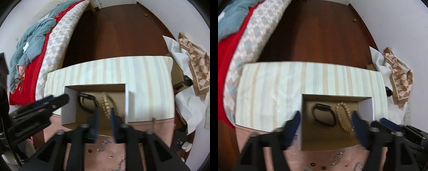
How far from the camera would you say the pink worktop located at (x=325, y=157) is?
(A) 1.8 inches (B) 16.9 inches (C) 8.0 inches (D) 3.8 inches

C

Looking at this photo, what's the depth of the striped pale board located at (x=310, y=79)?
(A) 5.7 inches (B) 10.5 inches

B

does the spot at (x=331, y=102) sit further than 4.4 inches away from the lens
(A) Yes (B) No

A

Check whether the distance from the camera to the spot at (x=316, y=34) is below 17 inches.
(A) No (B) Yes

A

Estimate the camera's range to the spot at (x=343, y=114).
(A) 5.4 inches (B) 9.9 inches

B

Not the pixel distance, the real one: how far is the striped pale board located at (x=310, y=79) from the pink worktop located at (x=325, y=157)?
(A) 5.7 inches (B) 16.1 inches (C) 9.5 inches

C

